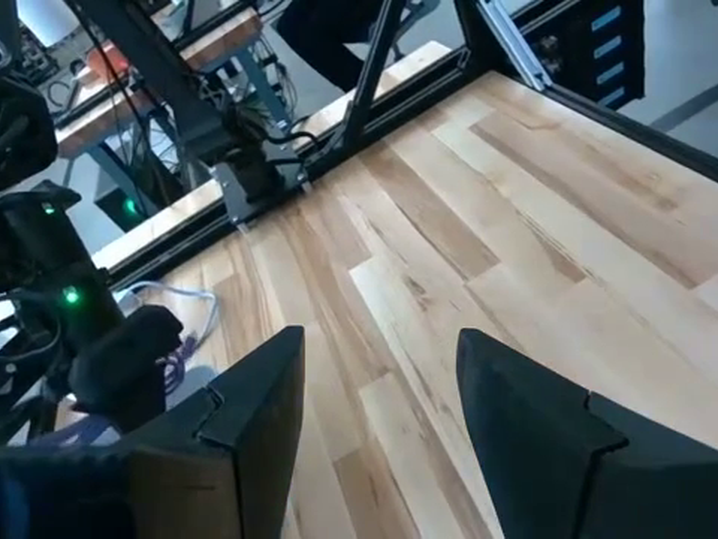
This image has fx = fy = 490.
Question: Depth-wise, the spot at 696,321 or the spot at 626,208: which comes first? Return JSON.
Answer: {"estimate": "spot at 696,321"}

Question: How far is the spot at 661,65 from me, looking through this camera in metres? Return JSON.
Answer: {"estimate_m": 1.790}

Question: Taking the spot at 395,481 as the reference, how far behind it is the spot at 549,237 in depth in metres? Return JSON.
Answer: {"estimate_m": 0.087}

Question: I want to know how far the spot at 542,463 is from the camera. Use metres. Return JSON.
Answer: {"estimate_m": 0.072}

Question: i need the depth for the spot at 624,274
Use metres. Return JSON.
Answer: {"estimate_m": 0.402}

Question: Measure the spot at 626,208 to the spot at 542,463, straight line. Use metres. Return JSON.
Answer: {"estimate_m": 0.435}

